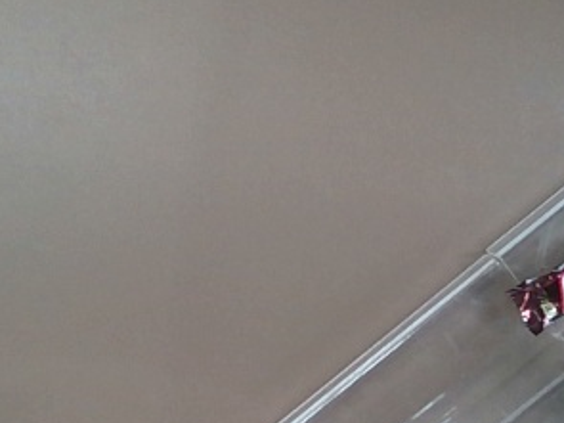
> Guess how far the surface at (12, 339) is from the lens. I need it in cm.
60.9cm.
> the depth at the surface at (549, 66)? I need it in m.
0.594m.
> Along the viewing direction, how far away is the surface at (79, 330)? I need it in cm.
60.8cm.
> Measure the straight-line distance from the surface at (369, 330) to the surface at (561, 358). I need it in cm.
15.2cm.
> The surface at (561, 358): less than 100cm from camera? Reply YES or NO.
YES.
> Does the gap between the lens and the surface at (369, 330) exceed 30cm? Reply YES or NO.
YES.
